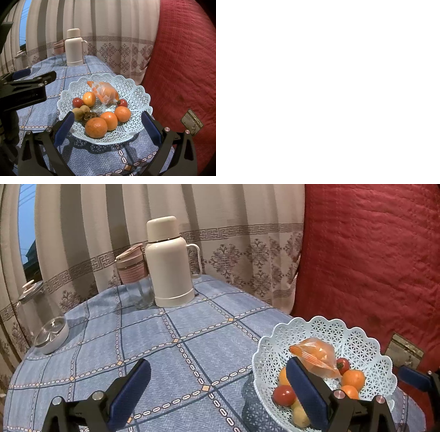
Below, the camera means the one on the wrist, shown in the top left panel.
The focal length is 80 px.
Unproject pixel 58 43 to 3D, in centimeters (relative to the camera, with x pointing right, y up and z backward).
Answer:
(-30.8, 28.5, -40.9)

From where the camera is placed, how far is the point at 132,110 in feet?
0.679

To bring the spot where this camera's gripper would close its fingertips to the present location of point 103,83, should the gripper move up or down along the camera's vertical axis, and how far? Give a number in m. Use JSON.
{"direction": "up", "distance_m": 0.050}

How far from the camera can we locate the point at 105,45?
65.1 centimetres

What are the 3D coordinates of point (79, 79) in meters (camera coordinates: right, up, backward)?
(-0.083, 0.028, -0.244)

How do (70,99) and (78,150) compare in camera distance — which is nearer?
(78,150)

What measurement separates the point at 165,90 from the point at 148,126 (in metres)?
0.892

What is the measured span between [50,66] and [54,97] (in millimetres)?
427

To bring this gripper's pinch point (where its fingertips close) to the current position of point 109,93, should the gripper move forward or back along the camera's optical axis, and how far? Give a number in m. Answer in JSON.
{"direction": "forward", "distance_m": 0.068}

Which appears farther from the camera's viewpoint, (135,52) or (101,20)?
(135,52)

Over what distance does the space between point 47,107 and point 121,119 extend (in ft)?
0.736

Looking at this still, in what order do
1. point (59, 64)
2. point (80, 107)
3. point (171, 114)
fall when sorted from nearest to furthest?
point (80, 107), point (59, 64), point (171, 114)

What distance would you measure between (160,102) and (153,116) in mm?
214

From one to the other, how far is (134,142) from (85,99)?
6.07 inches

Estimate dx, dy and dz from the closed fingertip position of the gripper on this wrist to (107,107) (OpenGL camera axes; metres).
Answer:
(0.000, -0.014, -0.098)

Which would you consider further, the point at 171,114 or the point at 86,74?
the point at 171,114

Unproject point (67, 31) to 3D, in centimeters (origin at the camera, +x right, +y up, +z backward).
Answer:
(-24.0, 35.4, -38.0)

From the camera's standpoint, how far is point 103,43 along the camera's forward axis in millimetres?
650

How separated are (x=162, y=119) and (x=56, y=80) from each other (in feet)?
3.469

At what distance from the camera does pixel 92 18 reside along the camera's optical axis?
1.766ft

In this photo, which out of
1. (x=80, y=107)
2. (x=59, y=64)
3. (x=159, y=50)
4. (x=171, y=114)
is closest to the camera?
(x=80, y=107)

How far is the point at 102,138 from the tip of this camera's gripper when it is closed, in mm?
56

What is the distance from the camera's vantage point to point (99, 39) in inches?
25.22

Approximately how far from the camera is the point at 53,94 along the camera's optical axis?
26.3cm

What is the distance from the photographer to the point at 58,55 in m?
0.466

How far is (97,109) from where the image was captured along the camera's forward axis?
0.218 metres

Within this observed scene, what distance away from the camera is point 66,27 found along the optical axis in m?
0.483
